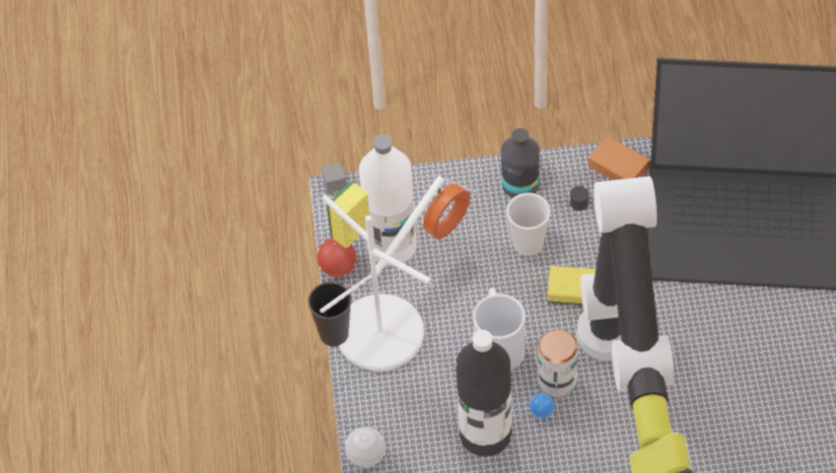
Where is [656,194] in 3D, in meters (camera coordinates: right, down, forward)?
(0.427, -0.075, 4.047)

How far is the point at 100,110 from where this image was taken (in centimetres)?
536.9

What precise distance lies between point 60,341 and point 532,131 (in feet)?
3.922

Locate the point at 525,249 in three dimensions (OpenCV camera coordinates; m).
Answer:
(0.190, 0.023, 3.980)

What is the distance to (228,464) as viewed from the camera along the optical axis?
15.839ft

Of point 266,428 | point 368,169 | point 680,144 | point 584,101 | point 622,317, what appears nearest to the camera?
point 622,317

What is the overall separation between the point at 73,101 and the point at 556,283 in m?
1.847

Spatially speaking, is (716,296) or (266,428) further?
(266,428)

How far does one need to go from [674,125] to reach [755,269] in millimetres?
300

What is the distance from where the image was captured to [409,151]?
5.266 meters

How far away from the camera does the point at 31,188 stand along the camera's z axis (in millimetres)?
5251

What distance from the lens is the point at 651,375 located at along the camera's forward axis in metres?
3.404

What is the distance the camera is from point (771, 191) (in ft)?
13.252

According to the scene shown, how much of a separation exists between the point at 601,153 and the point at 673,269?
0.883ft

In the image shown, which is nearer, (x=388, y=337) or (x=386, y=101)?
(x=388, y=337)

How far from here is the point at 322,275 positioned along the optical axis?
3995 millimetres

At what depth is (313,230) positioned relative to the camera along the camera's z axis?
5154 mm
